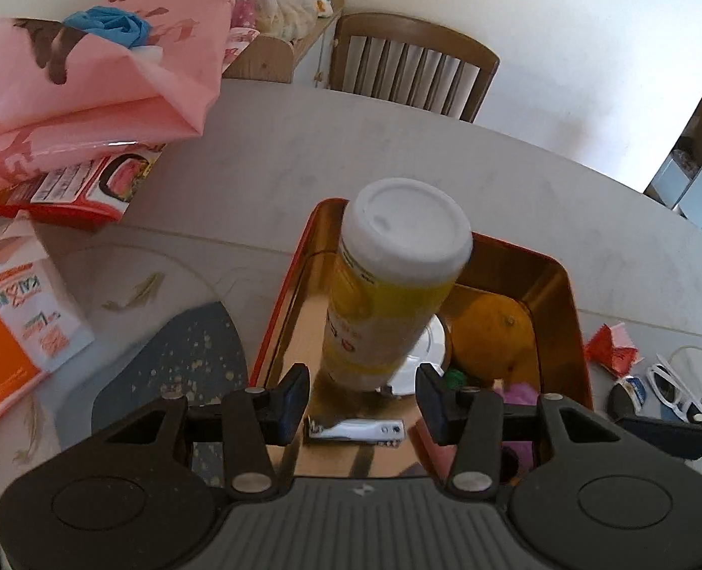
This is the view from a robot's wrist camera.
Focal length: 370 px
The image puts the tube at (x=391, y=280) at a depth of 11.6 cm.
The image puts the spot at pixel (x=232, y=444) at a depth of 7.4 cm.
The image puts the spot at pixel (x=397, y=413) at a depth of 21.4 cm.
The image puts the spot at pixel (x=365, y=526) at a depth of 4.9 cm.
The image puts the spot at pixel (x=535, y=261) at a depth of 24.5 cm.
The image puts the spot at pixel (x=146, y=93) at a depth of 16.2 cm.
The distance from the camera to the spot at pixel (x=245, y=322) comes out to 24.4 cm.
